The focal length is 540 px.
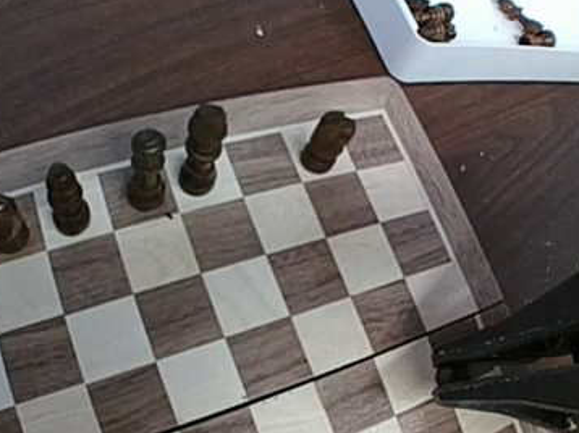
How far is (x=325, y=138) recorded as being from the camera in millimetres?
244

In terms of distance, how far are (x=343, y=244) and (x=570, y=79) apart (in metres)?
0.28

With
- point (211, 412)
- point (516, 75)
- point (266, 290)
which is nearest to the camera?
point (211, 412)

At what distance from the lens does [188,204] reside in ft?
0.80

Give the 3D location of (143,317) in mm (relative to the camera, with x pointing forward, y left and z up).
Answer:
(217, 61, -41)

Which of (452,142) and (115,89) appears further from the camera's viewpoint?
(452,142)

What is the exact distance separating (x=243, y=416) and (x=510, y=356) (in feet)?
0.38

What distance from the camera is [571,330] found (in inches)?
7.89

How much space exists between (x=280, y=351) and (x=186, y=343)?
0.132ft

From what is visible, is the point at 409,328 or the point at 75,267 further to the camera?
the point at 409,328

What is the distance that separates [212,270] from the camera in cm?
23.3

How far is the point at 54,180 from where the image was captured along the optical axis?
187mm

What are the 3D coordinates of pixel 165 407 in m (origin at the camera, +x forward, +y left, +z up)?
(0.204, 0.050, -0.076)

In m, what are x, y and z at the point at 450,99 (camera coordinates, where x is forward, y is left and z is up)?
(0.352, -0.107, 0.080)

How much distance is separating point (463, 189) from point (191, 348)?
19.5 cm

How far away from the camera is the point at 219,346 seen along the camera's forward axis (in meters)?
0.22

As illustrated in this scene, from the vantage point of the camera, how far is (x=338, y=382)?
22.8 cm

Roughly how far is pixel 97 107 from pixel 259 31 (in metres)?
0.11

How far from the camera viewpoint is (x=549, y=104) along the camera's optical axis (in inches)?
15.13

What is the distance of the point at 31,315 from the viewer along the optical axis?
0.20 m

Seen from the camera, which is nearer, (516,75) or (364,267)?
(364,267)

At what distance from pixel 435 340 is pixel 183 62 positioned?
0.676 ft

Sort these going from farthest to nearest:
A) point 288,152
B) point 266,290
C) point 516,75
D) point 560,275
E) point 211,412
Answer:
point 516,75, point 560,275, point 288,152, point 266,290, point 211,412
